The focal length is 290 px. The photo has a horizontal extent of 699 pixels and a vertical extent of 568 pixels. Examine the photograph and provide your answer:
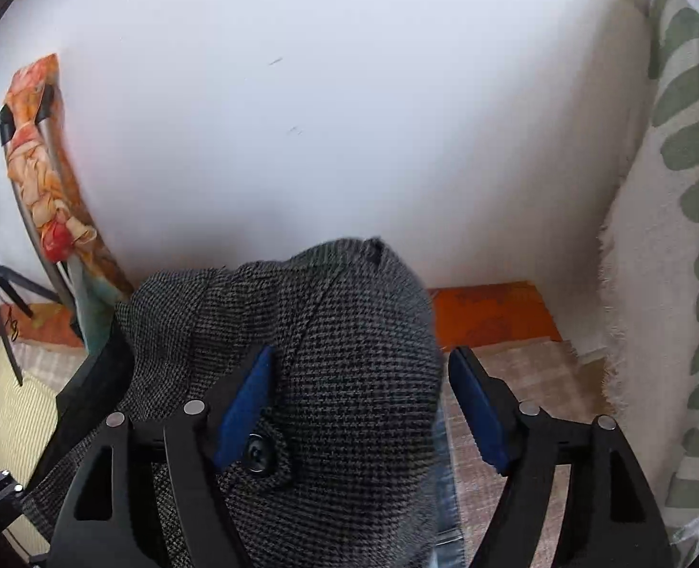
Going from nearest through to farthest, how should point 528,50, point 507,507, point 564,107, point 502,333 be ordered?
point 507,507 < point 528,50 < point 564,107 < point 502,333

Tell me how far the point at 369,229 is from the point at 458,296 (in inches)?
4.79

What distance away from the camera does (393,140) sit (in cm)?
21.0

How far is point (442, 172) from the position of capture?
229mm

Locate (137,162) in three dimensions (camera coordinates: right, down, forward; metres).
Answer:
(-0.197, -0.109, 0.205)

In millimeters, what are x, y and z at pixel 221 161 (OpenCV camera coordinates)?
(-108, -101, 216)

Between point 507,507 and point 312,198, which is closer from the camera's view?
point 507,507

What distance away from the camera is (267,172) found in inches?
8.94

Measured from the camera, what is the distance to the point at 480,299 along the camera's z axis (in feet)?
0.989

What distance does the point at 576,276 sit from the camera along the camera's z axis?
32.0 cm

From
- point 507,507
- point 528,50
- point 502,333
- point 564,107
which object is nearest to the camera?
point 507,507

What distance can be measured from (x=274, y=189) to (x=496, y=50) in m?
0.215

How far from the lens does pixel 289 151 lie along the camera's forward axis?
21.5cm

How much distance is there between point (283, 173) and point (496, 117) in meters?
0.182

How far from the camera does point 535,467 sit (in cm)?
4.4

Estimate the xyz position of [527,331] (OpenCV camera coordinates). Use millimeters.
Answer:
(185, 51, 267)

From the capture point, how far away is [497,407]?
6.9 centimetres

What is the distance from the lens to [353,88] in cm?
18.0

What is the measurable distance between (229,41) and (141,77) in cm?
8.4

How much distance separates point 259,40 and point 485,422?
24.5cm

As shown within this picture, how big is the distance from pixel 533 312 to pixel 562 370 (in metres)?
0.078

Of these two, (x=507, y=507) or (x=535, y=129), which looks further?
(x=535, y=129)
